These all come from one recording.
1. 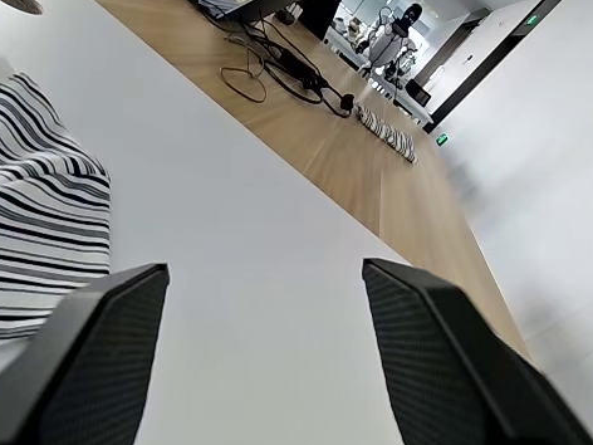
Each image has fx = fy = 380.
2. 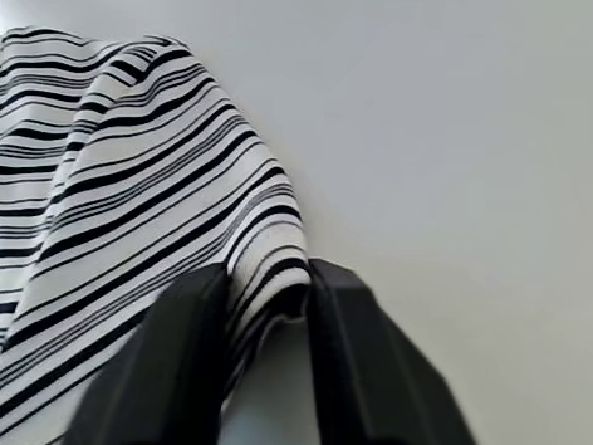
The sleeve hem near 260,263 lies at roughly 9.4 centimeters from the camera.
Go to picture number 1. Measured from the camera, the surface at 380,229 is 54.8 centimeters away.
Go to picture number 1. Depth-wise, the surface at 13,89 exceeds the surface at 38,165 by 3.5 centimeters.
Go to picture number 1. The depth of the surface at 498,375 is 5.9 centimeters.
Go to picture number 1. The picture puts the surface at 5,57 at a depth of 28.8 centimeters.
